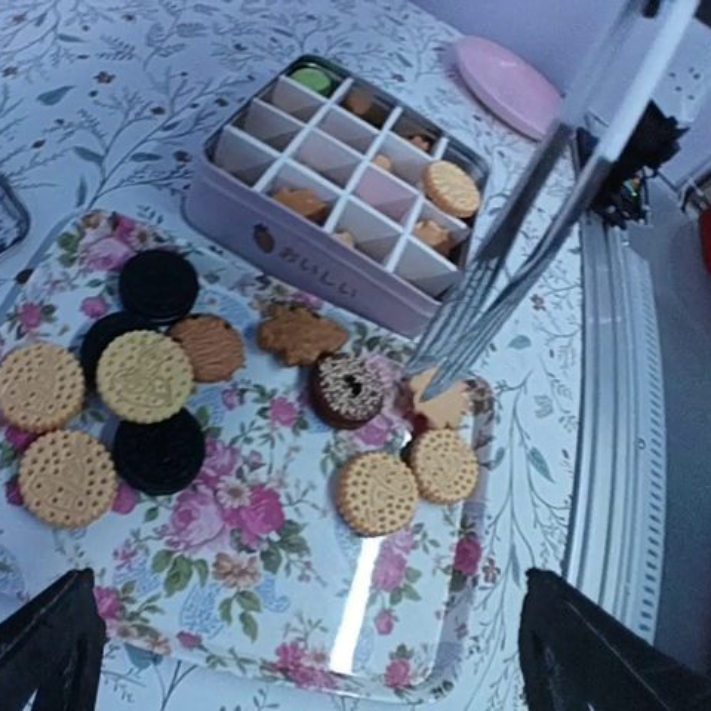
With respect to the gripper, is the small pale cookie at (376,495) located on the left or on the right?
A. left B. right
B. right

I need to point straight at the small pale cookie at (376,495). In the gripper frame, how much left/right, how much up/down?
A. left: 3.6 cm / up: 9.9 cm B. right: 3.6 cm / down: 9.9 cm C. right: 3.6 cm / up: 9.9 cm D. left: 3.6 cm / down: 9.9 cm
B. right: 3.6 cm / down: 9.9 cm

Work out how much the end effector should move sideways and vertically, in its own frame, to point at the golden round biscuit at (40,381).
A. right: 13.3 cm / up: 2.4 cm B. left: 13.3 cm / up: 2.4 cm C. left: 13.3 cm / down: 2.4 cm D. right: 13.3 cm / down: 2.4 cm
C. left: 13.3 cm / down: 2.4 cm

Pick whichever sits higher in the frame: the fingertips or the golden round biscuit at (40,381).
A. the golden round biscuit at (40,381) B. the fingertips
A. the golden round biscuit at (40,381)

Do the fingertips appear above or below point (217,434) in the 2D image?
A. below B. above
A. below

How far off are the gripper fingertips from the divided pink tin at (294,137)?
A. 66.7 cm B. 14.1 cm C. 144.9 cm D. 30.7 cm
D. 30.7 cm

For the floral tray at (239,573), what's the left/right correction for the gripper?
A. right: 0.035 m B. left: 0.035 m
B. left: 0.035 m

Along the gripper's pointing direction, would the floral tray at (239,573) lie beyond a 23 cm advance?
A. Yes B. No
B. No

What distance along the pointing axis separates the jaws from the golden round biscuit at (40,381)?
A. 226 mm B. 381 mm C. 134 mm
C. 134 mm

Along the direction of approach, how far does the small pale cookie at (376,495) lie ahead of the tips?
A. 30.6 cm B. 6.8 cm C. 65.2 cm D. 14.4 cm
D. 14.4 cm

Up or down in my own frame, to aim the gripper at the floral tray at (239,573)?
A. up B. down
B. down

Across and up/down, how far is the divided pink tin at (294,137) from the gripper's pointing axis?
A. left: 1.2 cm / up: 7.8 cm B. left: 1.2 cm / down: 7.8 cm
A. left: 1.2 cm / up: 7.8 cm

